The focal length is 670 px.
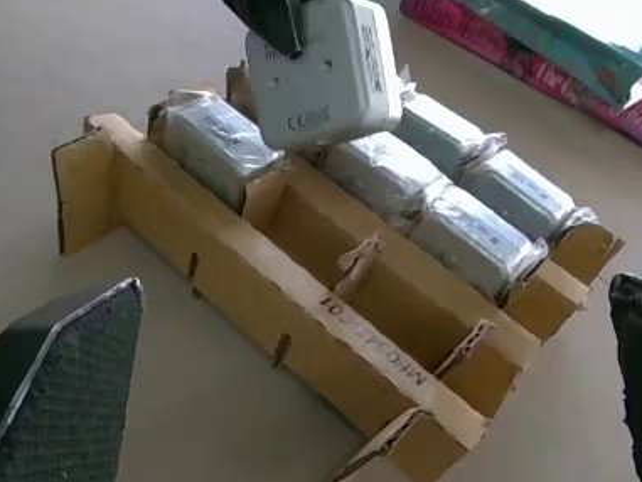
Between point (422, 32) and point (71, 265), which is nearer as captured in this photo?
point (71, 265)

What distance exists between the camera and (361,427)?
23.6 cm

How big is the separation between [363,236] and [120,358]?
172 mm

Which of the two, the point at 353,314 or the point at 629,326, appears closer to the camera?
the point at 629,326

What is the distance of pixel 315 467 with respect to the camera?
22.9 centimetres

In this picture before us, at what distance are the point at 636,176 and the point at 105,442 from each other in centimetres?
40.2

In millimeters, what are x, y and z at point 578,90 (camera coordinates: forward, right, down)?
(428, 165, -97)

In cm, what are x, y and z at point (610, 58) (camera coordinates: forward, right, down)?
(38.8, 16.8, -10.6)

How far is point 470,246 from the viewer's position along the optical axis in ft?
0.838

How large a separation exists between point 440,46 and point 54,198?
0.281 m

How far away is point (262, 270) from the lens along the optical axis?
0.235 m

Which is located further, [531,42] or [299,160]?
[531,42]

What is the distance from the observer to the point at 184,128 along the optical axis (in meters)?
0.251

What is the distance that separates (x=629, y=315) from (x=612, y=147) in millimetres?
369

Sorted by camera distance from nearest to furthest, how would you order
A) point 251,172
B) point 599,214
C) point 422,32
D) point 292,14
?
point 292,14 → point 251,172 → point 599,214 → point 422,32

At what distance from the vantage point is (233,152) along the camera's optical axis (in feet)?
0.808

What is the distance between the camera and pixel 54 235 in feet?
0.862

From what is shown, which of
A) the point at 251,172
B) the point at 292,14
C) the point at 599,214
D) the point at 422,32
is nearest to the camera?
the point at 292,14

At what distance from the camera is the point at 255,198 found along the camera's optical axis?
250mm

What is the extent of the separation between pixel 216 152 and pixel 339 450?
0.118 metres

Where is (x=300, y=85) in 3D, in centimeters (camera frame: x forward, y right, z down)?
(21.1, -0.6, -4.9)

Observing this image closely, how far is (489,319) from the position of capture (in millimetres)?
251

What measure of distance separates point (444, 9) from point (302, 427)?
1.025ft
